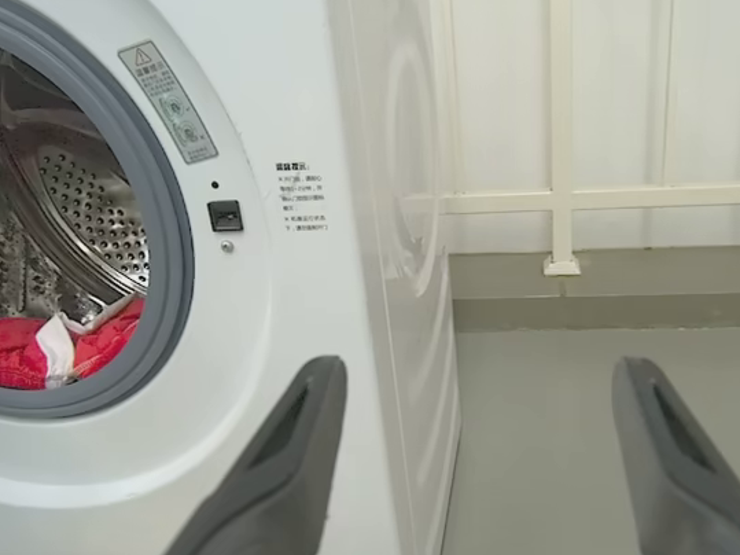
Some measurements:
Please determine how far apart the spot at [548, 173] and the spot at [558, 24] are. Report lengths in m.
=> 0.31 meters
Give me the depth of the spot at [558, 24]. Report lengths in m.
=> 1.24 meters
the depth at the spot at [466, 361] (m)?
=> 1.26 meters
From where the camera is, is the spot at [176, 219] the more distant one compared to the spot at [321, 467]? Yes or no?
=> yes
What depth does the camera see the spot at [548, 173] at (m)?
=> 1.44 meters
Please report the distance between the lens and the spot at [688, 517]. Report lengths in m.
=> 0.08 meters
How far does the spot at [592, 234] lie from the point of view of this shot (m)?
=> 1.52 meters
